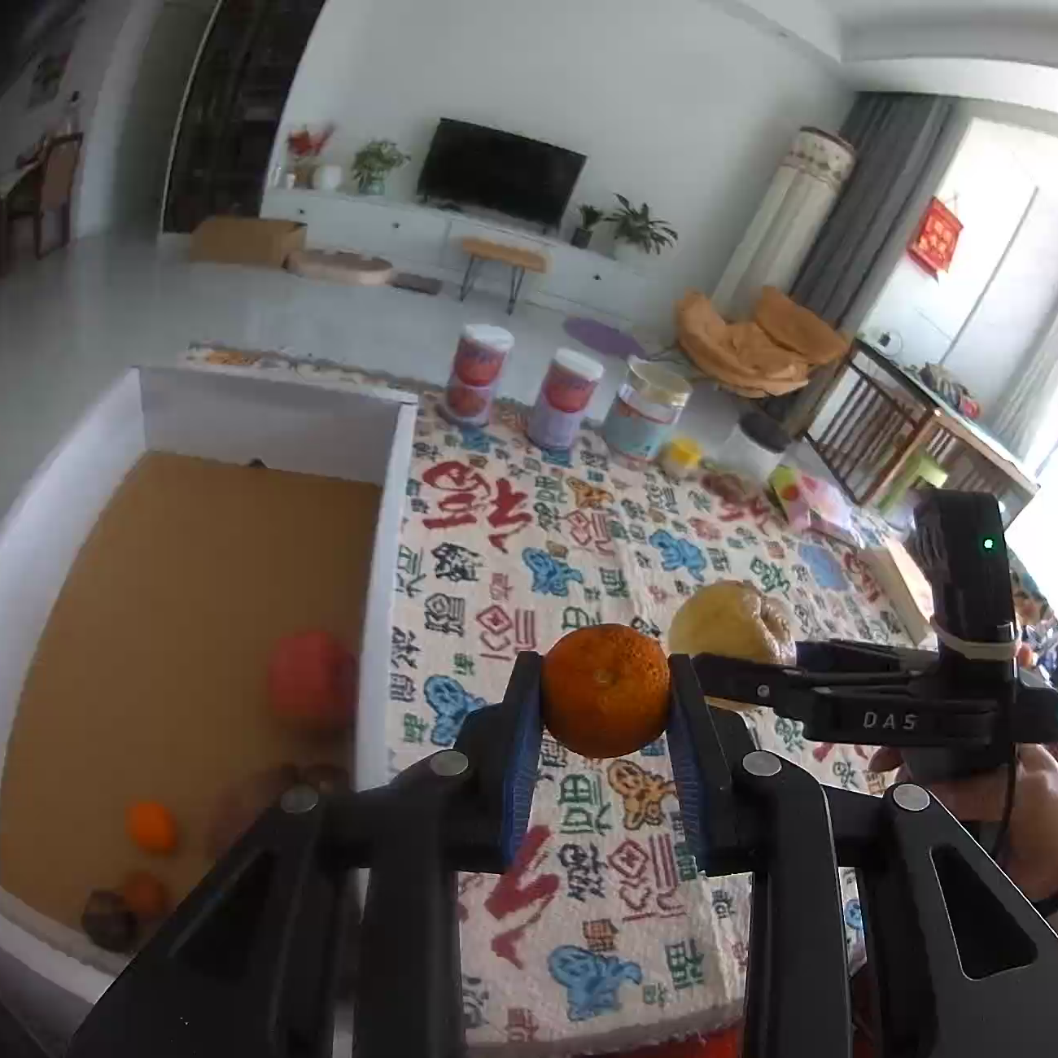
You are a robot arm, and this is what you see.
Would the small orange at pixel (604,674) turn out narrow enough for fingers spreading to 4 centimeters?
Yep
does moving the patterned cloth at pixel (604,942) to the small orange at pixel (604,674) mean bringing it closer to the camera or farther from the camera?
closer
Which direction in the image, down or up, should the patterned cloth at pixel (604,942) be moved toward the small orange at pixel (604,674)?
up
